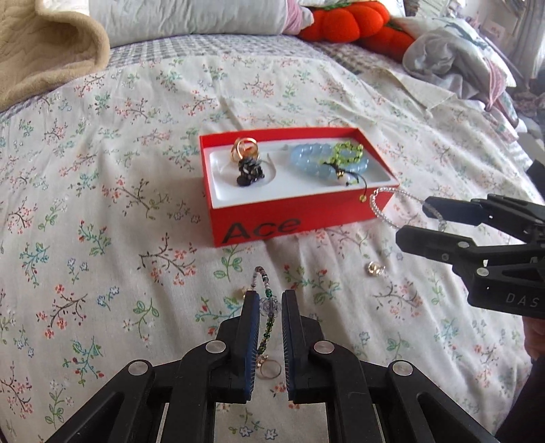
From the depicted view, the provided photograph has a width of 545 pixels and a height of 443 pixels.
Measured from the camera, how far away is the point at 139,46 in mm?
456

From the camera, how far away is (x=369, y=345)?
7.16 inches

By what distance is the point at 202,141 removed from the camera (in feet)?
0.73

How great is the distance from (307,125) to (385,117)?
0.20m

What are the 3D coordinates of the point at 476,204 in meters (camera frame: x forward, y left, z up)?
(0.156, -0.166, 0.020)

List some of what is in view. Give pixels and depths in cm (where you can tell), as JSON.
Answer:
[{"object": "blue bead bracelet", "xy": [313, 159]}, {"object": "thin green beaded bracelet", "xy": [270, 316]}, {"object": "small gold earring", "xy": [373, 269], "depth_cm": 23.0}, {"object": "red box", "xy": [306, 218], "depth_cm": 22.5}]

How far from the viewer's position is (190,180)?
10.34 inches

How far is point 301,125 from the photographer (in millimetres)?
343

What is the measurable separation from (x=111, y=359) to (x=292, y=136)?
270 millimetres

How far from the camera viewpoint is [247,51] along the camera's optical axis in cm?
44.3

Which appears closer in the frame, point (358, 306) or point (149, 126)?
point (358, 306)

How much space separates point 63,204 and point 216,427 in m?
0.28

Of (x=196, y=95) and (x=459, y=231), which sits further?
(x=196, y=95)

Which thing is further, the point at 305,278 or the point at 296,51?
the point at 296,51

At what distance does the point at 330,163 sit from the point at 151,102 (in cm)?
32.1

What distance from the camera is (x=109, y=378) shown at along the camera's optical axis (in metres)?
0.14

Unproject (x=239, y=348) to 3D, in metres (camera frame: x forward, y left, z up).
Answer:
(0.078, 0.012, -0.041)

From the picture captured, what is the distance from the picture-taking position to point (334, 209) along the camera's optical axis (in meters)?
0.22
